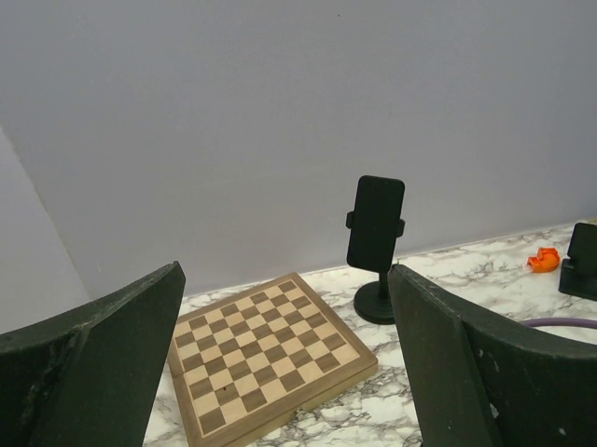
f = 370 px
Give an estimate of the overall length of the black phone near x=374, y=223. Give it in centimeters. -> 14.5 centimetres
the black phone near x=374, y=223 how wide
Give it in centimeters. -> 8.2 centimetres
